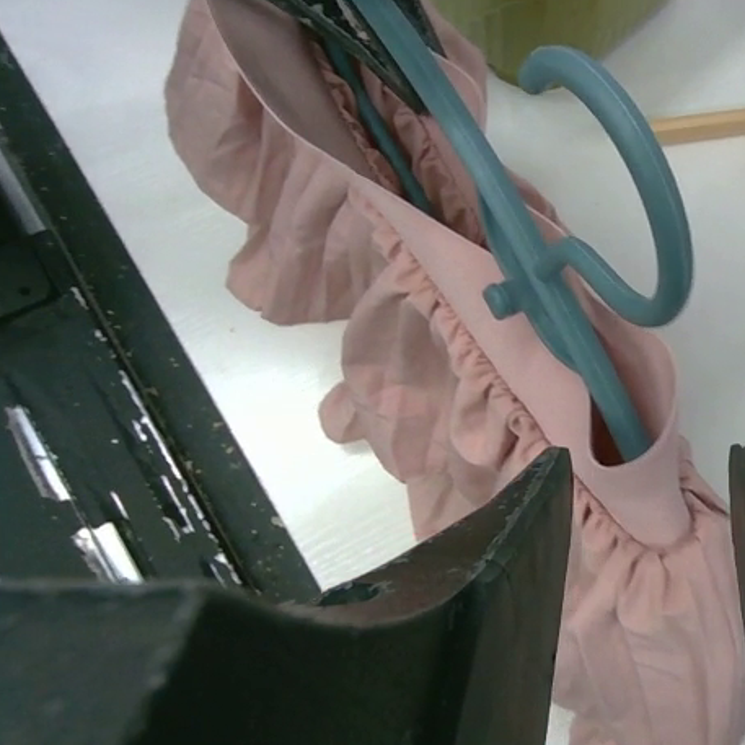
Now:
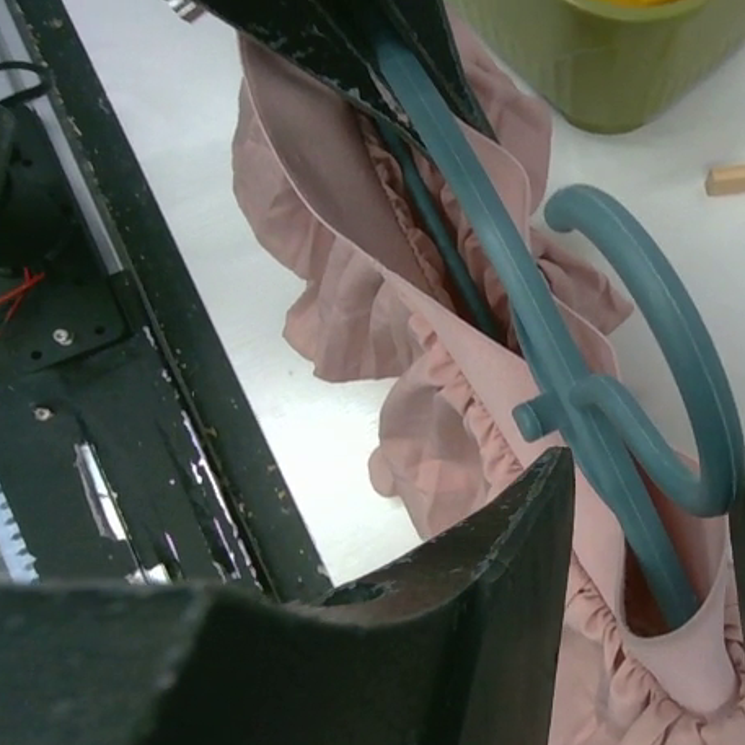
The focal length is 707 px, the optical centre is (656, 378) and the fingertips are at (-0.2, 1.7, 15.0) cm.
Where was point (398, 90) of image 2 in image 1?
[360, 3]
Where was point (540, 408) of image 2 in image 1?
[508, 288]
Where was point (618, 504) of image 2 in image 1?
[583, 365]
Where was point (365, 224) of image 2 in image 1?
[328, 139]
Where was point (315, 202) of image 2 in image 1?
[281, 115]
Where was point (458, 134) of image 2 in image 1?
[421, 45]
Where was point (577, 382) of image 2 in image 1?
[542, 254]
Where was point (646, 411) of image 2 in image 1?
[604, 258]
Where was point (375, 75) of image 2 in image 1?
out of view
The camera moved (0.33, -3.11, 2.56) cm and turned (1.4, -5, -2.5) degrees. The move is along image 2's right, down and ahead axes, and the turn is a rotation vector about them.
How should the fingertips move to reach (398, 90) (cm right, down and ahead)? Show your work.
In image 1: (360, 3)
Lens distortion: small
Without the rotation = (360, 3) rotated by (-1.4, 5, 2.5) degrees = (449, 25)
Parallax in y = 25 - 90 = -65 px
Pixels from centre = 25 - 378 = -353 px
Depth = (focal length * move down - pixels from centre * move ahead) / parallax = (707 * (-3.11) - (-353) * 2.56) / (-65) = (-2198.77 - (-903.68)) / (-65) = -1295.09 / (-65) = 19.9 cm
Right of the camera = (x - centre x) * depth / focal length = (398 - 656) * 19.9 / 707 = -7.3 cm
Down from the camera = (y - centre y) * depth / focal length = (90 - 378) * 19.9 / 707 = -8.1 cm
Offset = (right, down, depth) - fingertips = (-7.3, -8.1, 19.9) - (-0.2, 1.7, 15.0) = (-7.1, -9.8, 4.9) cm
Between the fingers? no
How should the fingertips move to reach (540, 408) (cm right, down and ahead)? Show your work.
In image 1: (508, 288)
Lens distortion: small
Without the rotation = (508, 288) rotated by (-1.4, 5, 2.5) degrees = (575, 302)
Parallax in y = 302 - 408 = -106 px
Pixels from centre = 302 - 378 = -76 px
Depth = (focal length * move down - pixels from centre * move ahead) / parallax = (707 * (-3.11) - (-76) * 2.56) / (-106) = (-2198.77 - (-194.56)) / (-106) = -2004.21 / (-106) = 18.9 cm
Right of the camera = (x - centre x) * depth / focal length = (540 - 656) * 18.9 / 707 = -3.1 cm
Down from the camera = (y - centre y) * depth / focal length = (408 - 378) * 18.9 / 707 = 0.8 cm
Offset = (right, down, depth) - fingertips = (-3.1, 0.8, 18.9) - (-0.2, 1.7, 15.0) = (-2.9, -0.9, 3.9) cm
Between the fingers? no
